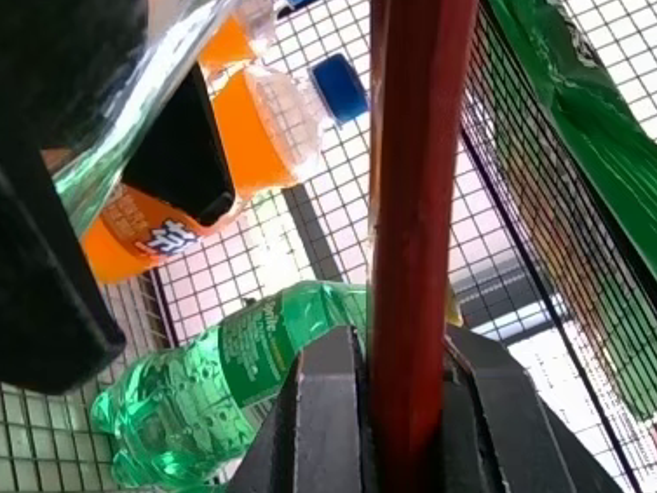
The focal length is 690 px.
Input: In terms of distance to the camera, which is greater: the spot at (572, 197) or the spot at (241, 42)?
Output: spot at (241, 42)
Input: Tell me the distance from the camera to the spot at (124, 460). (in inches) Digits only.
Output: 11.8
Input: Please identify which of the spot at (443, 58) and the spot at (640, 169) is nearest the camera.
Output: spot at (443, 58)
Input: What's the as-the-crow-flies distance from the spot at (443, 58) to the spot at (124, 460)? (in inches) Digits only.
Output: 11.0
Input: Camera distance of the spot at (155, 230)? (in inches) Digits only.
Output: 12.8
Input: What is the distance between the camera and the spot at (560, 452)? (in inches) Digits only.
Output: 2.7
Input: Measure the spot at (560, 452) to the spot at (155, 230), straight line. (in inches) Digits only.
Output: 11.0
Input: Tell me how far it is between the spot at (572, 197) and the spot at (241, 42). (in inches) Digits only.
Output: 9.2
